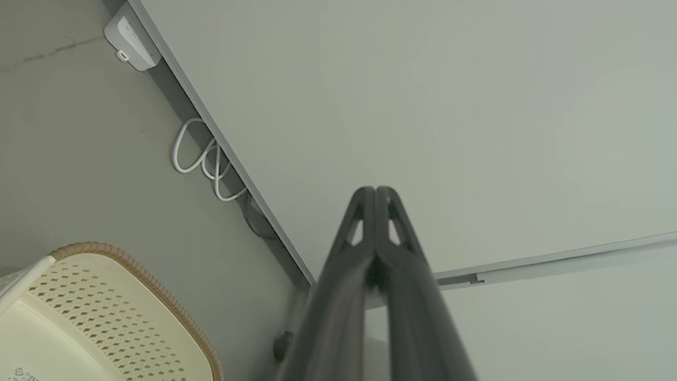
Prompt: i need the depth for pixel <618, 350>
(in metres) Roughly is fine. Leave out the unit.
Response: 0.95

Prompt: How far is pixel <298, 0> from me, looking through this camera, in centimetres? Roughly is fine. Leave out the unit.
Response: 56

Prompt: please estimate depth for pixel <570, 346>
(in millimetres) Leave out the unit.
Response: 976

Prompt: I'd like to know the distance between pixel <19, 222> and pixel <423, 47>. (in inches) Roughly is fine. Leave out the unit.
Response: 24

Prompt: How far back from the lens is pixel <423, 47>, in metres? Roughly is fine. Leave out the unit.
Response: 0.57

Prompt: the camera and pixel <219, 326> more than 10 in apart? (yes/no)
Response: yes

